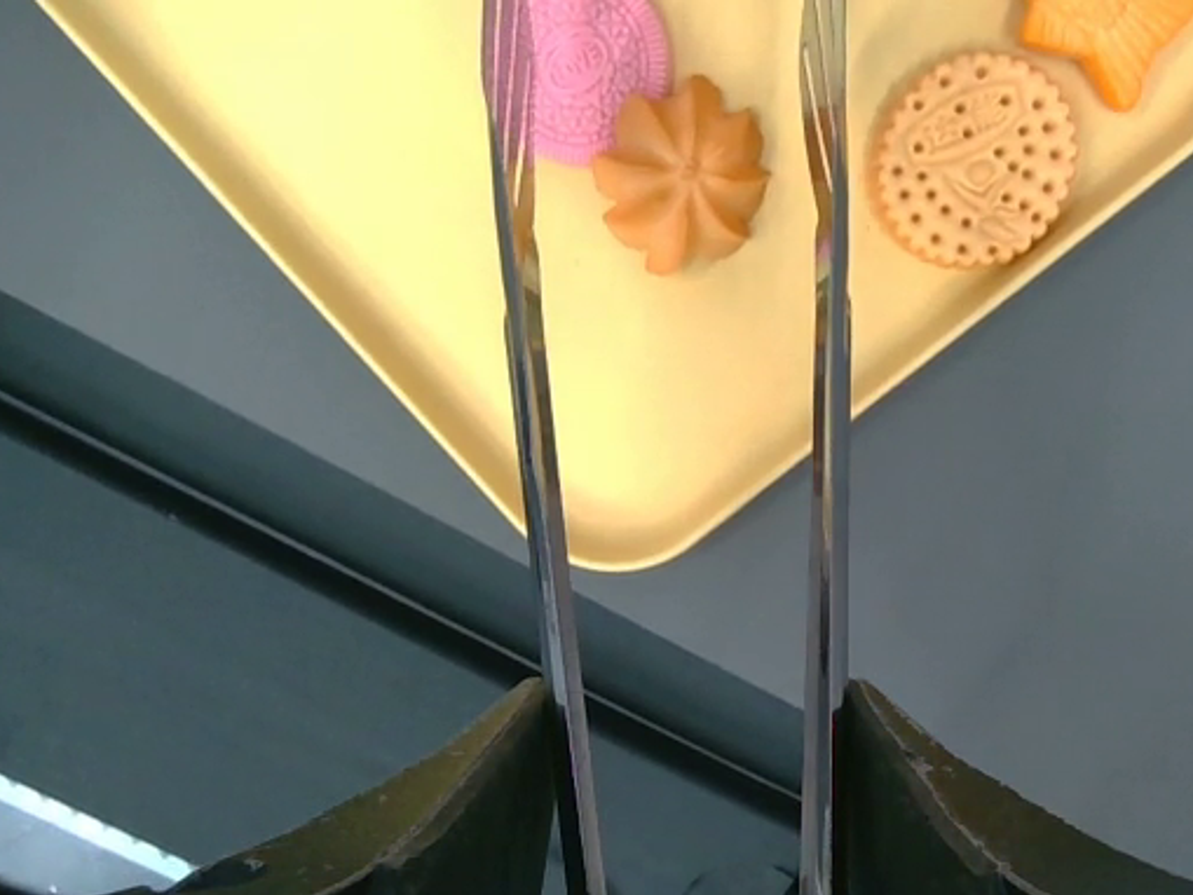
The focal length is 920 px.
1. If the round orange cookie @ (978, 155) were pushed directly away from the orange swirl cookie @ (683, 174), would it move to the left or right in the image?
right
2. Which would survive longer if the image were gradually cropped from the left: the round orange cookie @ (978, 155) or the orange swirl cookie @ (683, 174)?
the round orange cookie
